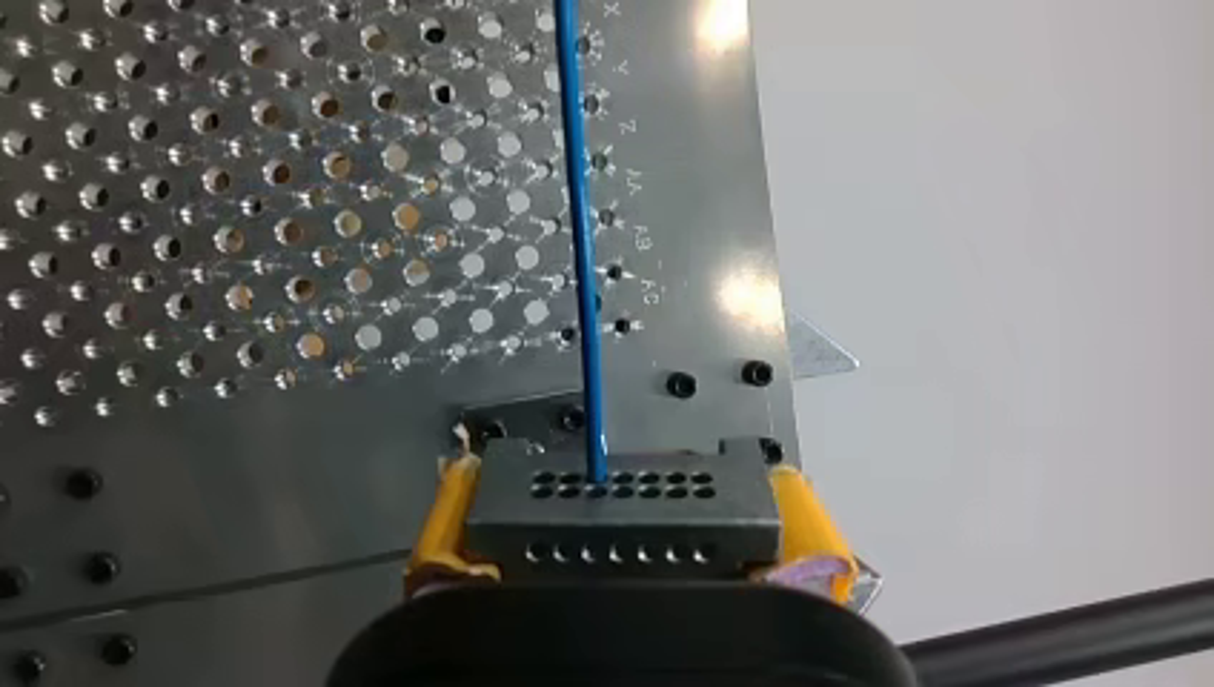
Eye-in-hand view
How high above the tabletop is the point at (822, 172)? 0.0 centimeters
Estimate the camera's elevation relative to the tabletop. 34.2 centimeters
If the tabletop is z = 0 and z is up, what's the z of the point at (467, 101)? 2.5 centimeters
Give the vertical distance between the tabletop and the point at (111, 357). 2.9 centimeters
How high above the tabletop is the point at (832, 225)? 0.0 centimeters
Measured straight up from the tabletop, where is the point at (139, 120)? 2.5 centimeters
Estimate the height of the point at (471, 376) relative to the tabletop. 3.1 centimeters
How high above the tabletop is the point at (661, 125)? 2.6 centimeters
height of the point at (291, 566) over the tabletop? 3.4 centimeters
